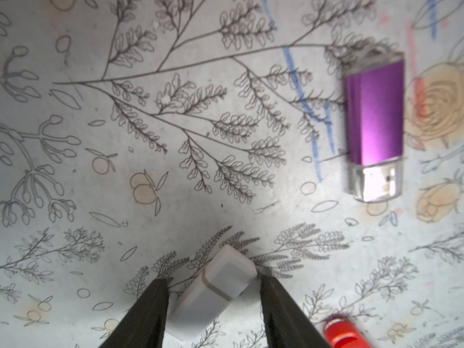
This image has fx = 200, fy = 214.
Horizontal alignment with the purple flash drive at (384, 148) requires moving which way, left or right?
(a) right
(b) left
Answer:
(a)
How should the TCP move vertically in its camera image, up or down, to point straight at the purple flash drive?
(a) up
(b) down
Answer:
(a)
